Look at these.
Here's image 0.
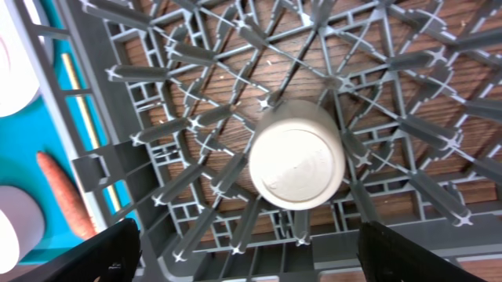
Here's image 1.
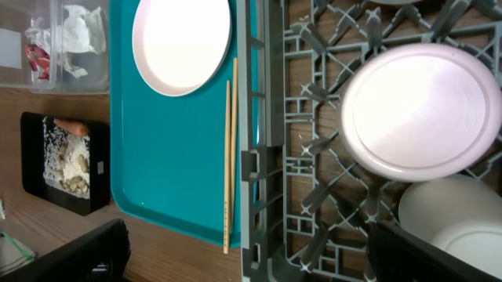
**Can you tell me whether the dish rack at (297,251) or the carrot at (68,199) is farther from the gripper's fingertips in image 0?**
The carrot

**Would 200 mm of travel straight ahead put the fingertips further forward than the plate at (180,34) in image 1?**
Nope

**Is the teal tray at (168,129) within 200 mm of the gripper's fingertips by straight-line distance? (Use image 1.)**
Nope

